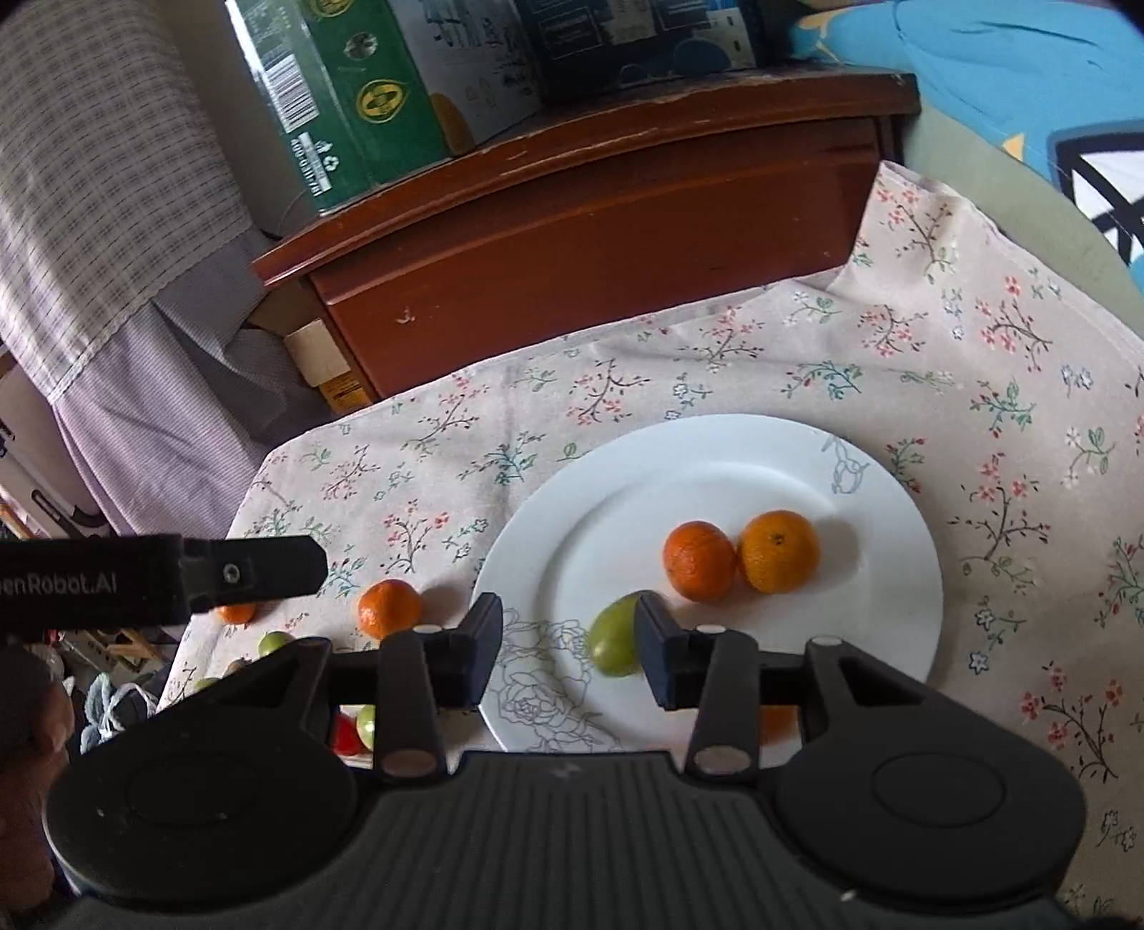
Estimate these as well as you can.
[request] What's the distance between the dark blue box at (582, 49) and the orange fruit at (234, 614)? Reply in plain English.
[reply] From the dark blue box at (582, 49) to the orange fruit at (234, 614) it is 23.6 inches.
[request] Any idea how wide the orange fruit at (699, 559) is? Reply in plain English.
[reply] The orange fruit at (699, 559) is roughly 1.1 inches across.
